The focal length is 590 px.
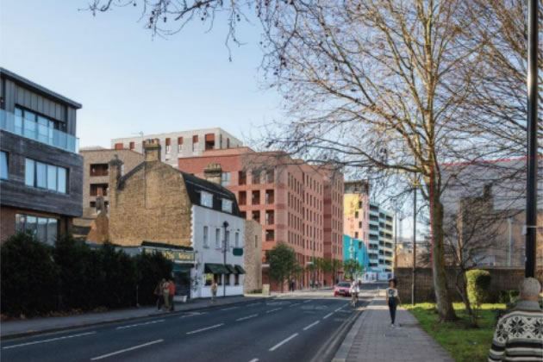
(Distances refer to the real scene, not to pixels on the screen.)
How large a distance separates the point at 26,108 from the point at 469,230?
87.8 ft

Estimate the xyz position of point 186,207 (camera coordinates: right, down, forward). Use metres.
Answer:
(-7.21, 2.23, 49.78)

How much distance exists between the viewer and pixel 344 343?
16.5 metres

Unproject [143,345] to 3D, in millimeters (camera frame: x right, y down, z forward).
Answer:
(-3486, 4472, 15953)

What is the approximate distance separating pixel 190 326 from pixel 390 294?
25.7ft

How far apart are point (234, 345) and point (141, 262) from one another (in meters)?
21.3

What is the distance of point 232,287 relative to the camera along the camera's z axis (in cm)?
5812

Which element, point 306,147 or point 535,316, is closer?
point 535,316

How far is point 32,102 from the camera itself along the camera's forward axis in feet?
118

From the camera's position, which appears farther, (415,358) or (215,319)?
(215,319)

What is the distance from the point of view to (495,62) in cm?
1288

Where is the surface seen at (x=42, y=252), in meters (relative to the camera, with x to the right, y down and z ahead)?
(-10.32, 3.21, 26.42)

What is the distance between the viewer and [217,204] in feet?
185

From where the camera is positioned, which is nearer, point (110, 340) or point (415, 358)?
point (415, 358)

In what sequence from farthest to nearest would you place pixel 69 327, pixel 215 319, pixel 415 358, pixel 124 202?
pixel 124 202
pixel 215 319
pixel 69 327
pixel 415 358

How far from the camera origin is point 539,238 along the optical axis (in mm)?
51250

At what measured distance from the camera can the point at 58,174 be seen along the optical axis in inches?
1448

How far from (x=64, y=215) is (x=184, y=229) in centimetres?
1380

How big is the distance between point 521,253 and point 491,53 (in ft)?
167

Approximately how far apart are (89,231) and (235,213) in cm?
1497

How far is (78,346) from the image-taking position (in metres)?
15.6

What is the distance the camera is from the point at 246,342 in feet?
56.3

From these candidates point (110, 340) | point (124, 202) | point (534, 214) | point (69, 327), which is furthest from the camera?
point (124, 202)
